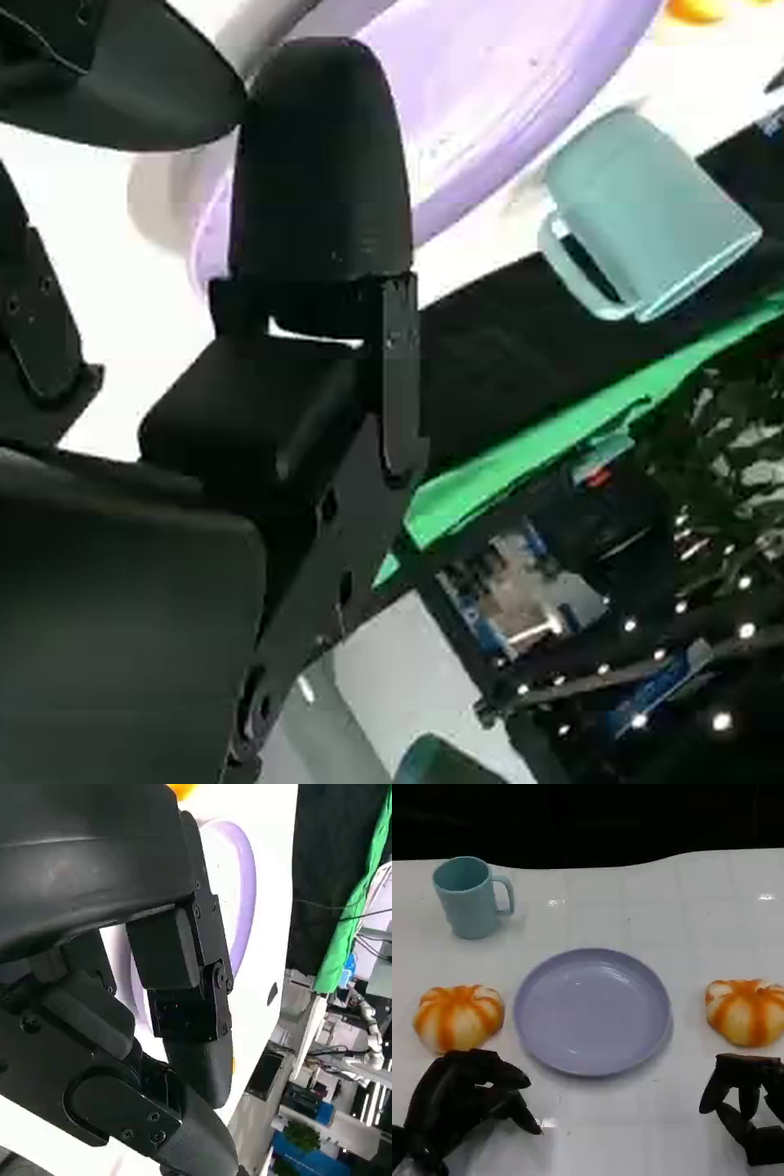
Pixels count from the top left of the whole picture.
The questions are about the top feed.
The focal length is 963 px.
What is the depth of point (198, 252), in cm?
30.1
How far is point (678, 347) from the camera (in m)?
1.040
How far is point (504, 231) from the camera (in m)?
0.588
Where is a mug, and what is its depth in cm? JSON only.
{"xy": [648, 214], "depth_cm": 49.0}
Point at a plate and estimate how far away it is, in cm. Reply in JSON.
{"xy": [504, 37], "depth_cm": 34.5}
